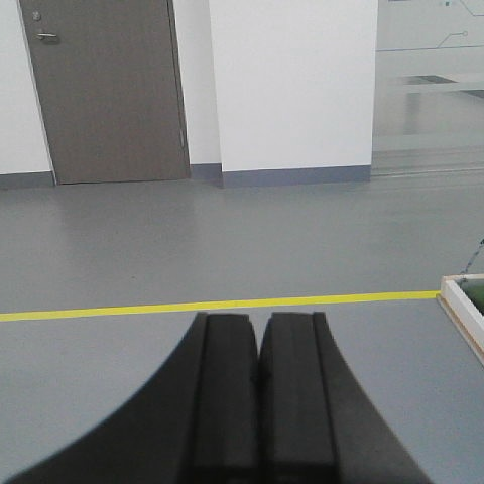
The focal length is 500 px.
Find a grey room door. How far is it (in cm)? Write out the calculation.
Pixel: (108, 91)
Opposite edges: (38, 96), (180, 81)
Span in the image = sqrt((180 - 38)^2 + (96 - 81)^2) = 143 px
True span: about 89.5 cm
Distance = focal length * true span / span in the image = 500 * 89.5 / 143 = 312.9 cm
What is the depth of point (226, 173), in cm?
315.8
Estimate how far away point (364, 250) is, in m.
2.245
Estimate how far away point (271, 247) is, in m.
2.312
